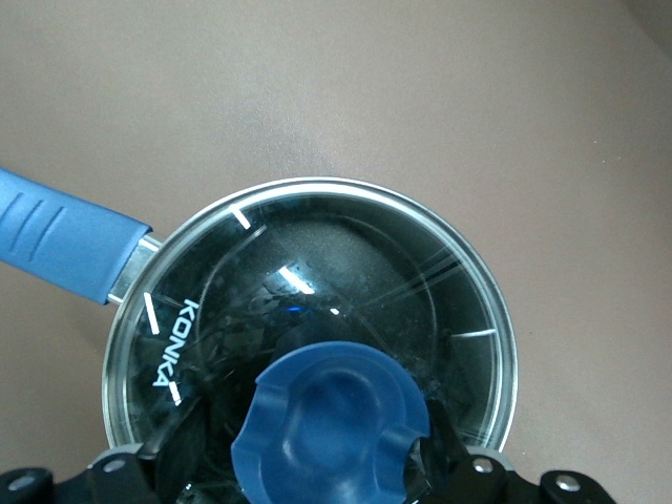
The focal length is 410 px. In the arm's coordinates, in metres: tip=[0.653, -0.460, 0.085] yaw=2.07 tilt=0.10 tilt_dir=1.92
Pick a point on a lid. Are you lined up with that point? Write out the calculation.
Lid: at (290, 265)
Going straight down, the gripper lands at: (313, 410)
Error right in the picture ≈ -0.008 m
Error up in the picture ≈ 0.056 m
Picture right, in the arm's axes = (cos(yaw), sin(yaw)) = (cos(2.07), sin(2.07)) = (-0.479, 0.878)
Picture up, in the arm's axes = (-sin(yaw), cos(yaw)) = (-0.878, -0.479)
Move = error right × picture right + error up × picture up = -0.008 × (-0.479, 0.878) + 0.056 × (-0.878, -0.479) = (-0.045, -0.034) m
Goal = tip + move = (0.653, -0.460) + (-0.045, -0.034) = (0.608, -0.494) m
Distance to move = √((-0.045)² + (-0.034)²) = 0.056 m
Lined up (within 0.02 m)? 0.056 ≥ 0.02, so no
